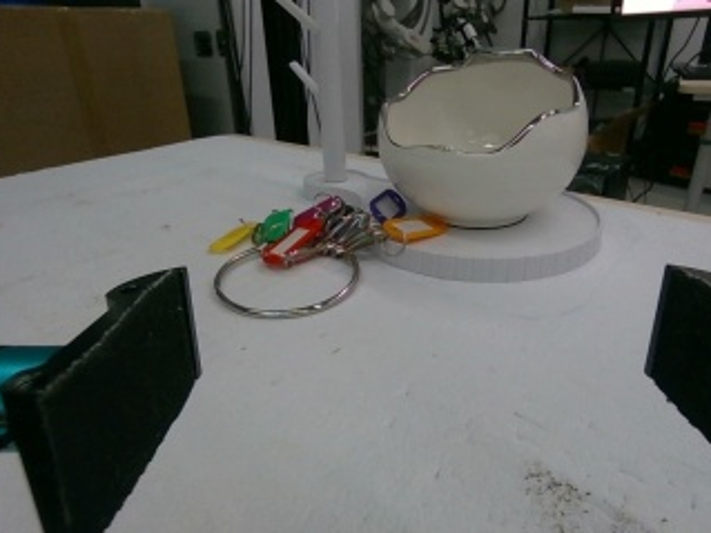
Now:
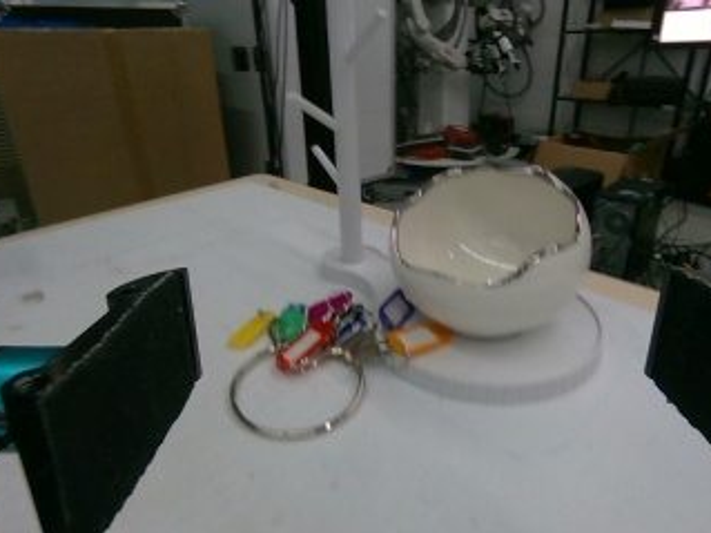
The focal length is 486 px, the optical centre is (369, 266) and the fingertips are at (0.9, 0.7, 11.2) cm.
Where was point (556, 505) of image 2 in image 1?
[574, 352]
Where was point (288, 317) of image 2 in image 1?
[273, 220]
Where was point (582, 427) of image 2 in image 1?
[592, 294]
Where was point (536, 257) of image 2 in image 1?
[531, 125]
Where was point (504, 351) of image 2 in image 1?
[504, 235]
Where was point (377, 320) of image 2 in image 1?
[369, 212]
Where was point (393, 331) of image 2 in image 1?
[386, 221]
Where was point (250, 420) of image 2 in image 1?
[239, 304]
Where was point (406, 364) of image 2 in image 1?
[403, 249]
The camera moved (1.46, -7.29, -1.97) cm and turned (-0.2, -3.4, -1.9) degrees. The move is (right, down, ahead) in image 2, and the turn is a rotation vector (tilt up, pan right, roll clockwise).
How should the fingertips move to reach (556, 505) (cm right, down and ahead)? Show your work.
Match in image 1: (574, 352)
Lens distortion: small
Corrected for the turn = (574, 352) rotated by (0.2, 3.4, 1.9) degrees = (606, 360)
Shift in y = 360 - 505 = -145 px
Pixels from centre = 360 - 266 = 94 px
Depth = (focal length · move down - pixels from centre · move ahead) / shift = (486 · (-7.29) - 94 · (-1.97)) / (-145) = (-3542.94 - (-185.18)) / (-145) = -3357.76 / (-145) = 23.2 cm
Right of the camera = (x - centre x) · depth / focal length = (556 - 369) · 23.2 / 486 = 8.9 cm
Down from the camera = (y - centre y) · depth / focal length = (505 - 266) · 23.2 / 486 = 11.4 cm
Offset = (right, down, depth) - fingertips = (8.9, 11.4, 23.2) - (0.9, 0.7, 11.2) = (8.0, 10.7, 12.0) cm
Between the fingers? no
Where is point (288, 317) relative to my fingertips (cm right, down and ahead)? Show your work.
Match in image 1: (273, 220)
Lens distortion: small
Corrected for the turn = (273, 220) rotated by (0.2, 3.4, 1.9) degrees = (304, 216)
Shift in y = 216 - 317 = -101 px
Pixels from centre = 216 - 266 = -50 px
Depth = (focal length · move down - pixels from centre · move ahead) / shift = (486 · (-7.29) - (-50) · (-1.97)) / (-101) = (-3542.94 - 98.5) / (-101) = -3641.44 / (-101) = 36.1 cm
Right of the camera = (x - centre x) · depth / focal length = (288 - 369) · 36.1 / 486 = -6.0 cm
Down from the camera = (y - centre y) · depth / focal length = (317 - 266) · 36.1 / 486 = 3.8 cm
Offset = (right, down, depth) - fingertips = (-6.0, 3.8, 36.1) - (0.9, 0.7, 11.2) = (-6.9, 3.1, 24.9) cm
Between the fingers? no
